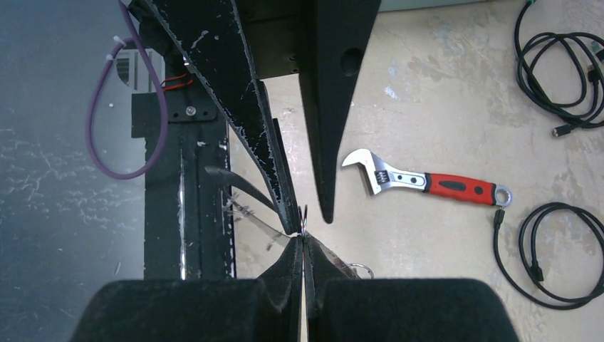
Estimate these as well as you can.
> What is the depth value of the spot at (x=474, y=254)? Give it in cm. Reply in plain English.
43.7 centimetres.
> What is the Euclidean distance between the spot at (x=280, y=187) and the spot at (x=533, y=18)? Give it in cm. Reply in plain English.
About 64.4 centimetres.
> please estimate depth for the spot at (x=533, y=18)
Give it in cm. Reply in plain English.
That's 53.8 centimetres.
